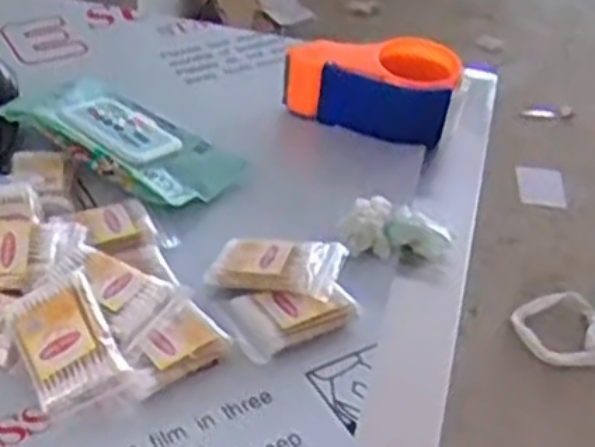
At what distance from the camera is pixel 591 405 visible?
1.20 m

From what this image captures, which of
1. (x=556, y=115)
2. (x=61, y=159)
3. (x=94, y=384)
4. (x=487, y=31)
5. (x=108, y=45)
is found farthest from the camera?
(x=487, y=31)

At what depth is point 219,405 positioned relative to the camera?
0.56 meters

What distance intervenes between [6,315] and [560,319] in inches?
36.60

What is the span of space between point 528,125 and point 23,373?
1.38m

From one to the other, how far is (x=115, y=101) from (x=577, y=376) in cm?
77.8

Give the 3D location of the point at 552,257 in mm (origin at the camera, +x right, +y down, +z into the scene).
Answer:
(410, 56, 1446)

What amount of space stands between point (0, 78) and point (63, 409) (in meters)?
0.38

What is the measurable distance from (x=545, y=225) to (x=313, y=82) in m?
0.81

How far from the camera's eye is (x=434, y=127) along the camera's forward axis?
809 millimetres

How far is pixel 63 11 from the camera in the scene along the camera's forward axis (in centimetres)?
96.3

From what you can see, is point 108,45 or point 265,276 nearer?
point 265,276

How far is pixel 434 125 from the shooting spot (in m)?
0.81

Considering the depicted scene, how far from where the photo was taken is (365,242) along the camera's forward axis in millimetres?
673

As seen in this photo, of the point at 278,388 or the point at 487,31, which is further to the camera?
the point at 487,31

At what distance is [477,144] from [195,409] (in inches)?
16.53

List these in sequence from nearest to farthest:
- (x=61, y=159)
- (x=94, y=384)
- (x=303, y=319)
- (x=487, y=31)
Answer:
(x=94, y=384) → (x=303, y=319) → (x=61, y=159) → (x=487, y=31)

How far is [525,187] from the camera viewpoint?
5.170 ft

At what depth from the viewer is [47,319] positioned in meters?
0.56

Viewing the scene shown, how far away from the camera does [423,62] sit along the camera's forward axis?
0.82 m

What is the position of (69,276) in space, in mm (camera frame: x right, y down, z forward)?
(-147, 34, 568)

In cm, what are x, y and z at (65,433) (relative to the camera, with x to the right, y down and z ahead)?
(-14.2, 12.9, 53.8)
